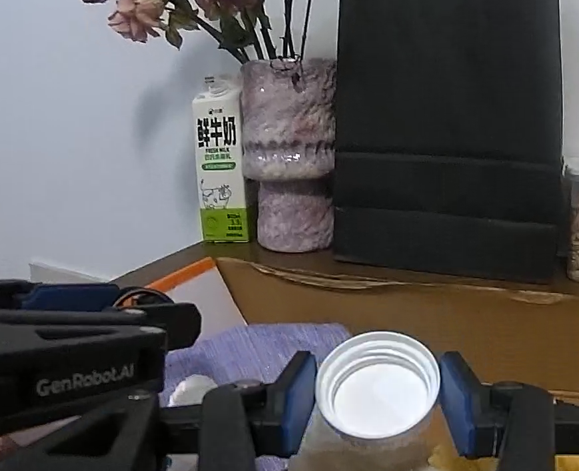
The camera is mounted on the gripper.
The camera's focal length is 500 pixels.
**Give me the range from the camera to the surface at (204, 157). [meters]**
0.691

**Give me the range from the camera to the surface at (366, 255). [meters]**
0.576

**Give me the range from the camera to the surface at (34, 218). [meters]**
1.200

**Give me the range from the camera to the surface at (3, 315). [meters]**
0.125

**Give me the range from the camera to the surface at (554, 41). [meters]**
0.407

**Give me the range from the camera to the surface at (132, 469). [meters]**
0.067

